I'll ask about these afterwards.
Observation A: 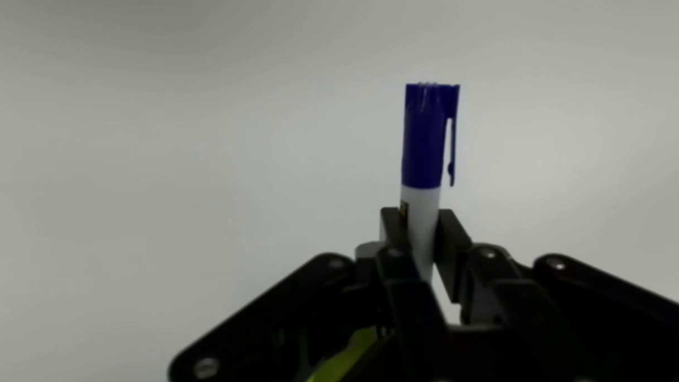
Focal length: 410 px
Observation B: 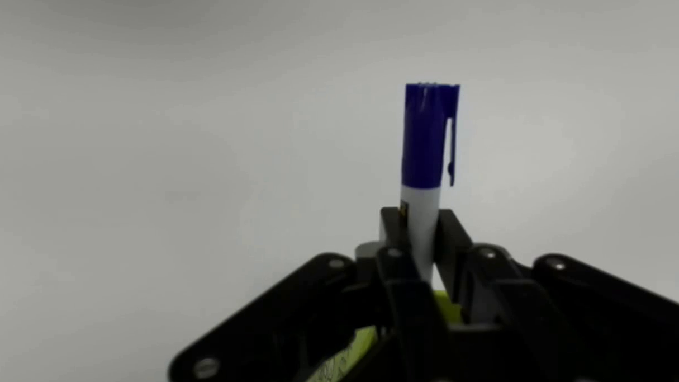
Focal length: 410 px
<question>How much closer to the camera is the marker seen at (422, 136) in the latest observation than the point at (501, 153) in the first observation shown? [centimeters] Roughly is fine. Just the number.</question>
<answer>23</answer>
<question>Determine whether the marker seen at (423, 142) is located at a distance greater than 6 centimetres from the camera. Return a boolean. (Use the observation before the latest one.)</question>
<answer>true</answer>
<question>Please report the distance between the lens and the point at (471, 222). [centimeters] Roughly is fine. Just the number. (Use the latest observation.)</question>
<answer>32</answer>
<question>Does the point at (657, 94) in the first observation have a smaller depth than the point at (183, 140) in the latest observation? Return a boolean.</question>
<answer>false</answer>
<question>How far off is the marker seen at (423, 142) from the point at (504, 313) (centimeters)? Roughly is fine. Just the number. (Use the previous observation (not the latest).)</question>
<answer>7</answer>
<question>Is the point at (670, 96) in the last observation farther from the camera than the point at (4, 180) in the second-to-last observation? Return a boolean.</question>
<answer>true</answer>
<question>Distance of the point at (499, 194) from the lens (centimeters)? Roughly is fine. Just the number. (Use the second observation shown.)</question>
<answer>34</answer>
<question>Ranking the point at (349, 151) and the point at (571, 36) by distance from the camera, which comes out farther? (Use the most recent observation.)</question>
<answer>point at (571, 36)</answer>
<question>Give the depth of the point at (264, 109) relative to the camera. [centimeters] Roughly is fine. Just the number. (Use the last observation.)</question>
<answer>30</answer>
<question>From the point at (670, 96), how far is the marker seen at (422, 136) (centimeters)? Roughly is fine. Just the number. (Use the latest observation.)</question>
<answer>44</answer>
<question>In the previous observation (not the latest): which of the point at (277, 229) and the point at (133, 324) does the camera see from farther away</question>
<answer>point at (277, 229)</answer>
